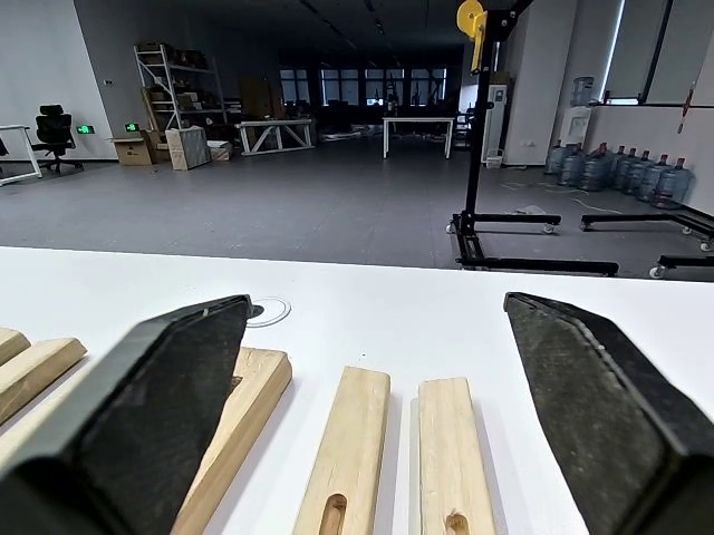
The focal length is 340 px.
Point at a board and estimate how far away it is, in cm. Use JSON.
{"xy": [338, 506], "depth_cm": 17.2}
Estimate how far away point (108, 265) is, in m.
0.480
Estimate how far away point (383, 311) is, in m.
0.366
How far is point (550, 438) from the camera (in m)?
0.073
